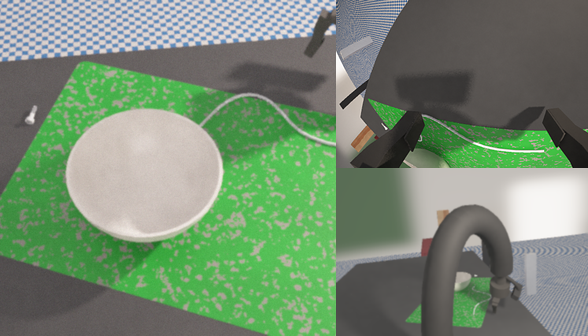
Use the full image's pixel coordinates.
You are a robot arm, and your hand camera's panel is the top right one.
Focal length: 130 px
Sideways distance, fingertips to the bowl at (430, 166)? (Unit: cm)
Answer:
10.0 cm left.
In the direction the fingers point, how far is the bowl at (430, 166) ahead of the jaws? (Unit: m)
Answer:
Around 0.055 m.
